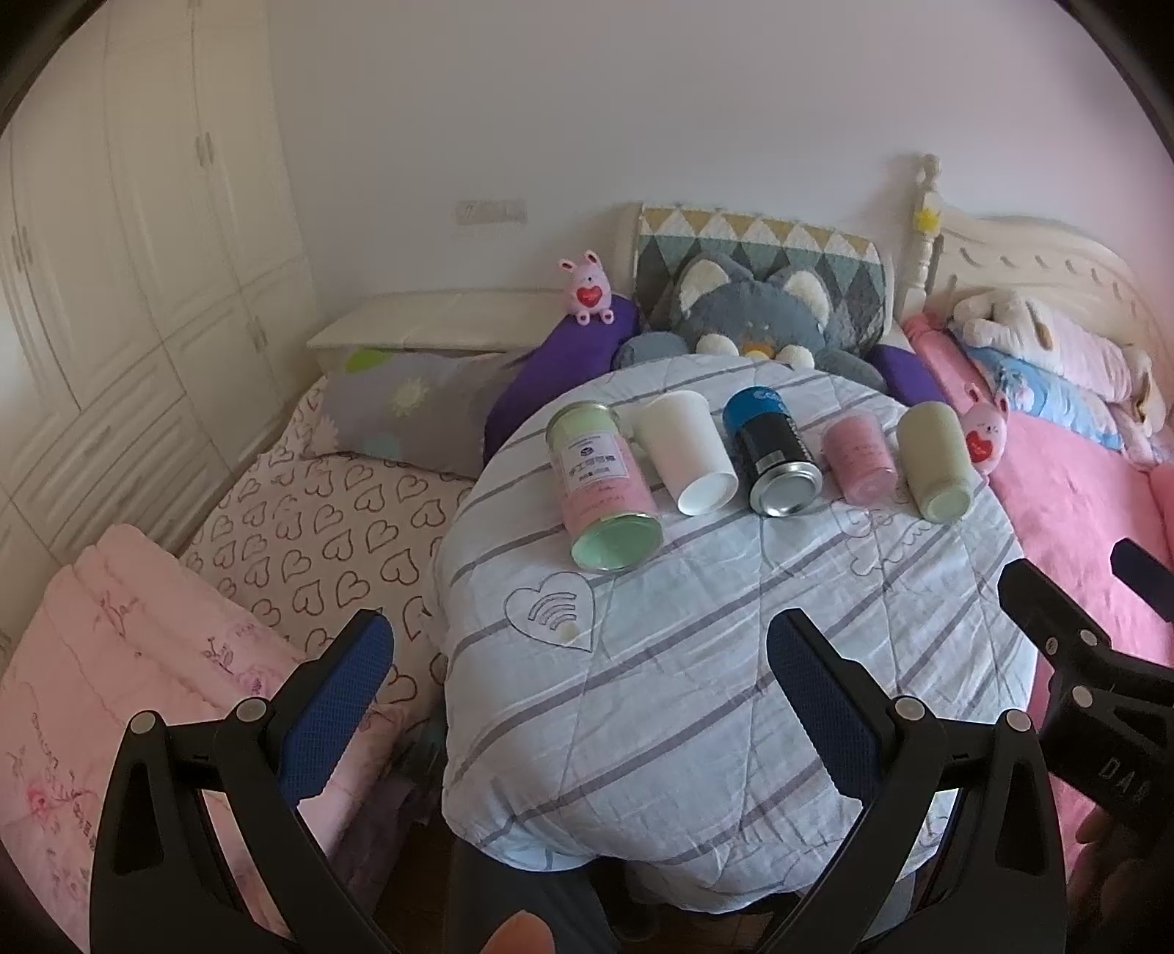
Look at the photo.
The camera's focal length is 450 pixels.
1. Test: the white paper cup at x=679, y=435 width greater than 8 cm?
no
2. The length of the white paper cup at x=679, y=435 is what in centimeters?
10.1
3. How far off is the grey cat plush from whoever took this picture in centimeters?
90.5
